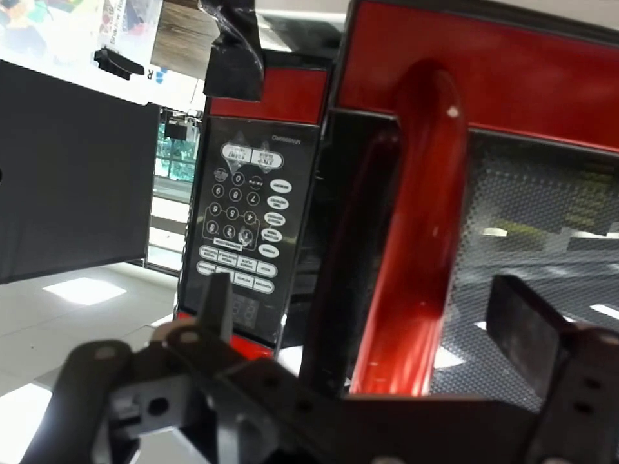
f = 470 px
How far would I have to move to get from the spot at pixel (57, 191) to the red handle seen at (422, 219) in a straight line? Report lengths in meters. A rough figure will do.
approx. 1.63 m
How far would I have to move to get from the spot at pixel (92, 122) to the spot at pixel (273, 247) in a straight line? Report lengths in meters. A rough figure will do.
approx. 1.47 m
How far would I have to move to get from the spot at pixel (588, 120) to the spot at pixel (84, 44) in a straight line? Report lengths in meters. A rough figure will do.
approx. 0.91 m
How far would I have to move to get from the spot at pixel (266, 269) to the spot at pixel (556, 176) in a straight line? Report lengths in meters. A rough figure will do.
approx. 0.22 m
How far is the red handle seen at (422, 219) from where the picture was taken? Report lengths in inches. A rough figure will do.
approx. 6 in
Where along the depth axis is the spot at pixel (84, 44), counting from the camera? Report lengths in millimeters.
approx. 865 mm
